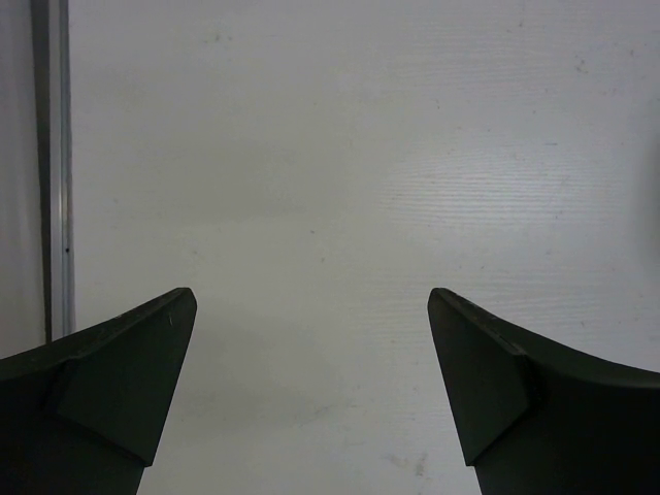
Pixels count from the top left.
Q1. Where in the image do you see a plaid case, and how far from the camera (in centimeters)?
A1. not in frame

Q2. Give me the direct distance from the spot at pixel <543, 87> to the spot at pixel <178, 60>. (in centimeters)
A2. 29.9 cm

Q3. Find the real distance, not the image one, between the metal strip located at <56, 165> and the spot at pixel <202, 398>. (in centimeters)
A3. 25.1 cm

